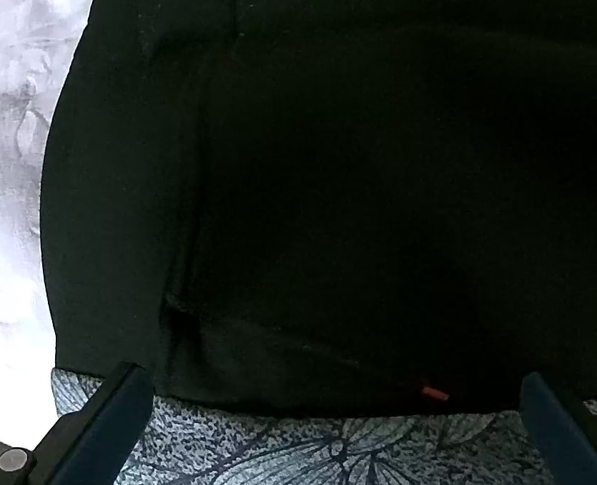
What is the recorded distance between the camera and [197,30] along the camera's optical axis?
154 millimetres

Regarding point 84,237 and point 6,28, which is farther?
point 6,28

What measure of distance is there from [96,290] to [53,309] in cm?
2.3

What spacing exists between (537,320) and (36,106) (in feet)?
0.740

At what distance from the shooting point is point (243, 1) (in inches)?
6.06

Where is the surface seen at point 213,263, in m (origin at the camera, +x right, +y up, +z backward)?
(-0.025, -0.006, -0.129)

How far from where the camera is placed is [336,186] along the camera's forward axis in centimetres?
12.5

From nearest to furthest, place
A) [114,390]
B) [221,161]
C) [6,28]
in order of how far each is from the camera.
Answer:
[114,390] → [221,161] → [6,28]

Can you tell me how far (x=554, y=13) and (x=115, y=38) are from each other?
7.07 inches

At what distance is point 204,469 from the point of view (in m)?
0.131

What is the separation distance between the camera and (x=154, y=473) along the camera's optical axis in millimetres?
135

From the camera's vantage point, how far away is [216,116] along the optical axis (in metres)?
0.133

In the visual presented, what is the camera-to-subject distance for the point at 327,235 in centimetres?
12.5

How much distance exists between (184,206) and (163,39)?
0.074 meters

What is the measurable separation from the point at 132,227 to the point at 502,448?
135 mm

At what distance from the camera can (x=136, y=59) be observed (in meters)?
0.152

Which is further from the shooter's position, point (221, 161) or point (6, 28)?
point (6, 28)

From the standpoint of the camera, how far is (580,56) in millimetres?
112

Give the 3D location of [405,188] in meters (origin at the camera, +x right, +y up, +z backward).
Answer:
(0.030, 0.015, -0.121)

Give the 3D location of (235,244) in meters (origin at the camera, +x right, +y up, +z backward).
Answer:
(-0.018, -0.001, -0.129)

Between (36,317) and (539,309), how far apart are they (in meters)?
0.188

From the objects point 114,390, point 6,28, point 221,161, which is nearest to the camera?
point 114,390

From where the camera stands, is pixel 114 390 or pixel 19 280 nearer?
pixel 114 390
